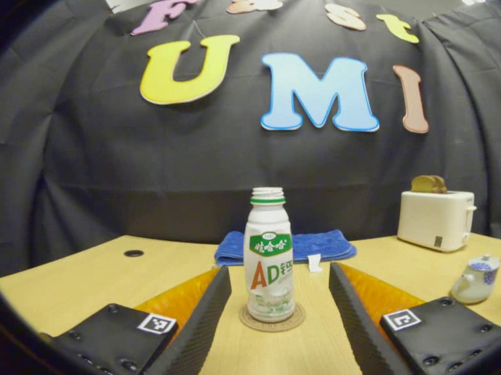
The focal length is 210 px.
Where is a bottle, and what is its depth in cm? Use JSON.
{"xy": [268, 255], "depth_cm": 21.6}
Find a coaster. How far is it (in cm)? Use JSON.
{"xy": [271, 319], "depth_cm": 22.1}
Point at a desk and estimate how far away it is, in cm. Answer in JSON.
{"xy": [168, 270], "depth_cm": 38.8}
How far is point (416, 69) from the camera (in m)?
0.664
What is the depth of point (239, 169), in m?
0.592
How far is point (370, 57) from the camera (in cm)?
64.7
